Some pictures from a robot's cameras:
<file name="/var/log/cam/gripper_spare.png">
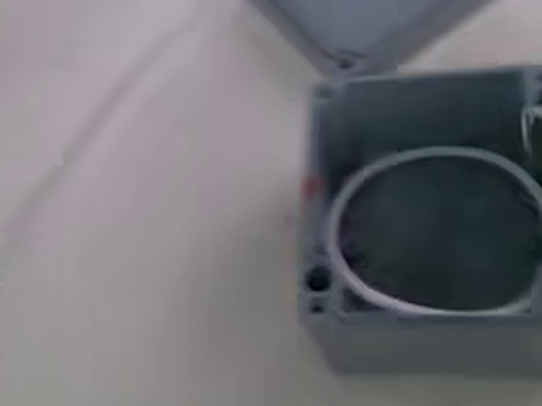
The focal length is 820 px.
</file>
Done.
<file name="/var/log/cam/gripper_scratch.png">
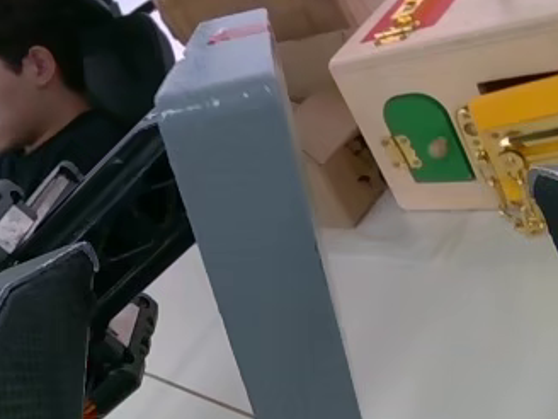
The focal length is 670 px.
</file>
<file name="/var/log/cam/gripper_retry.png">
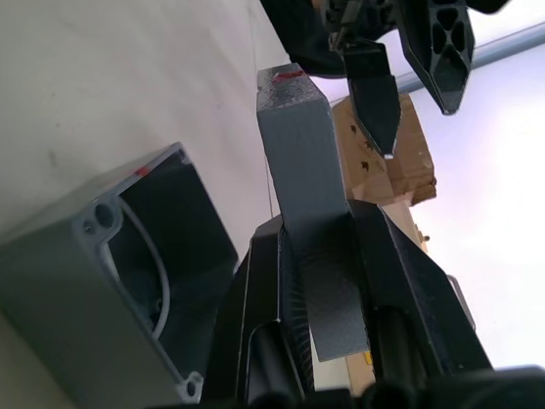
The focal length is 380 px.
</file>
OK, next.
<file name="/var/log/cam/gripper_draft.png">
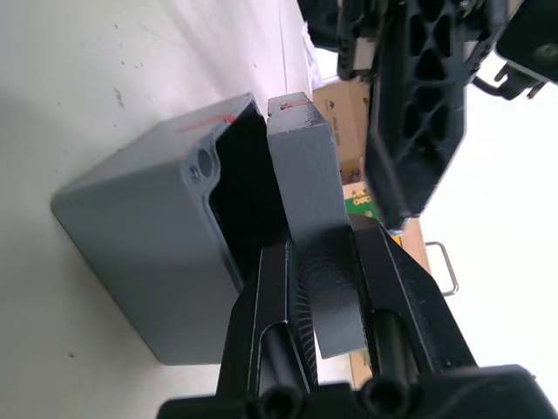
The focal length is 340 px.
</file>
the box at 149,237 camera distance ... 95 mm.
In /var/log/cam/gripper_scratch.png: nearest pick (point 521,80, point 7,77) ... Point 521,80.
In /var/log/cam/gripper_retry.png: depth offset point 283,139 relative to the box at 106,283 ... -22 mm.
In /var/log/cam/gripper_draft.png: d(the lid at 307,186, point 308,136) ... 13 mm.
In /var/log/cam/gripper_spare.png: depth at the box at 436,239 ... 213 mm.
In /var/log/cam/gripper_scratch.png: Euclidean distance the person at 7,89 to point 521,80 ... 705 mm.
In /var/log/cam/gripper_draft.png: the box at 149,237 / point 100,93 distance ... 63 mm.
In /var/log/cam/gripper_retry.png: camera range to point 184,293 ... 182 mm.
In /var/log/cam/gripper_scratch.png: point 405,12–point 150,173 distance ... 325 mm.
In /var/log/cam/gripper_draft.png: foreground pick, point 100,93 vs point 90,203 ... Point 90,203.
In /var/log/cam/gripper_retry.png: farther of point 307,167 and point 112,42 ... Point 112,42.
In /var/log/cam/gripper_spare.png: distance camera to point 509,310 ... 184 mm.
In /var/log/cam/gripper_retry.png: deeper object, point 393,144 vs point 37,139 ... Point 393,144.
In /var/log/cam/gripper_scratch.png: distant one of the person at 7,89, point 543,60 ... The person at 7,89.
